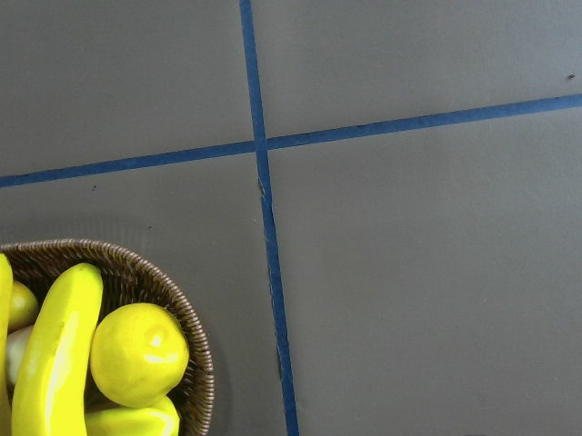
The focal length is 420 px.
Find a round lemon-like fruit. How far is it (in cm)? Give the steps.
Pixel: (138, 359)
Endpoints: (112, 312), (162, 396)
Apparent size = √((162 − 112)² + (396 − 312)²) = 98 px
Physical size ≈ 7.4 cm
Depth = focal length × physical size ÷ apparent size = 420 × 7.4 ÷ 98 = 31.7 cm
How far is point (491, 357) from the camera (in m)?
0.347
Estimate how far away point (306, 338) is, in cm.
36.4
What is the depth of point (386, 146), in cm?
35.6
